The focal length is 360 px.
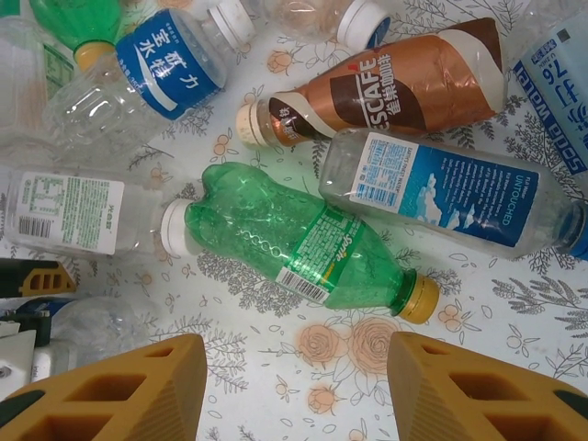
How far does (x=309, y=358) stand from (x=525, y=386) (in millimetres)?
208

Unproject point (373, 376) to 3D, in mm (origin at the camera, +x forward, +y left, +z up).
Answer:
(247, -54, -107)

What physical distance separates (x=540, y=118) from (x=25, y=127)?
0.351 meters

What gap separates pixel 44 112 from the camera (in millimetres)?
266

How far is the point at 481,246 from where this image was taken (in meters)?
0.197

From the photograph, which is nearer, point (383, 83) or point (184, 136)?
point (383, 83)

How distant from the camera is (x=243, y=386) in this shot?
268 millimetres

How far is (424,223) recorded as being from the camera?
0.197 metres

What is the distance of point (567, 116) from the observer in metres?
0.198

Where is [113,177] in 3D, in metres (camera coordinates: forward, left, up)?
(0.259, 0.131, 0.030)

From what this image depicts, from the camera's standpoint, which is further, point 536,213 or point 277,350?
point 277,350

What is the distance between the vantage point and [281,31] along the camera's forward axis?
0.277m

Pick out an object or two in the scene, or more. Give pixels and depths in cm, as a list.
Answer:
- yellow cap (420, 299): 21.2 cm
- brown coffee bottle (386, 87): 20.0 cm

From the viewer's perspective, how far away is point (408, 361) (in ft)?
0.259

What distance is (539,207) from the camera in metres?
0.180

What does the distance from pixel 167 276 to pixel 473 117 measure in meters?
0.242

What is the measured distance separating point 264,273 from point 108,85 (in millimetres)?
170

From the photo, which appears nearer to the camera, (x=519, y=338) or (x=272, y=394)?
(x=519, y=338)
